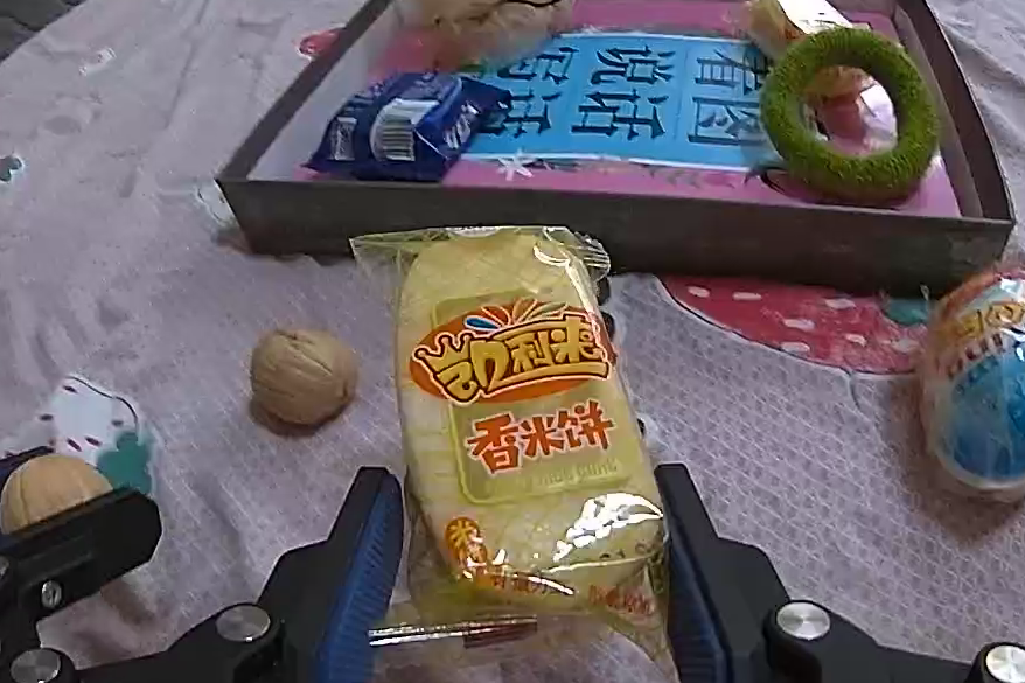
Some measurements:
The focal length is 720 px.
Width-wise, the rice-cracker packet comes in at 3.8 centimeters.
